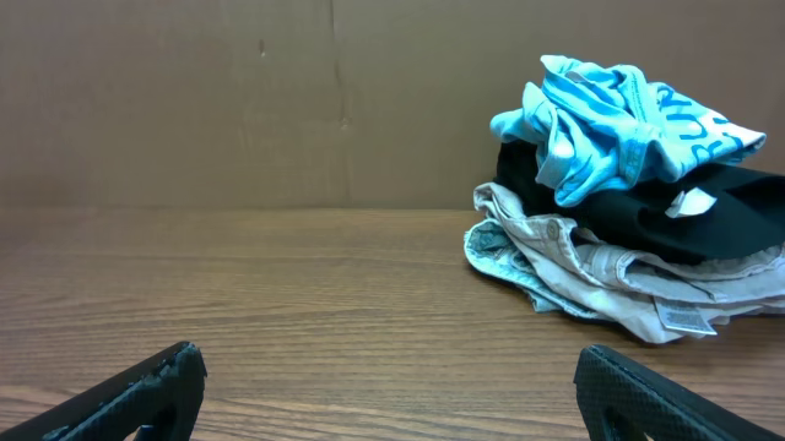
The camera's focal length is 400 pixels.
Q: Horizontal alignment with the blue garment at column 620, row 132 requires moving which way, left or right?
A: I'd say right.
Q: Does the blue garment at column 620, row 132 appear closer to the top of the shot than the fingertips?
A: Yes.
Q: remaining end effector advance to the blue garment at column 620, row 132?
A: Something like 24.1 cm.
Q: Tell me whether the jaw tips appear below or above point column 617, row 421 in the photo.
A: The jaw tips appear above point column 617, row 421 in the photo.
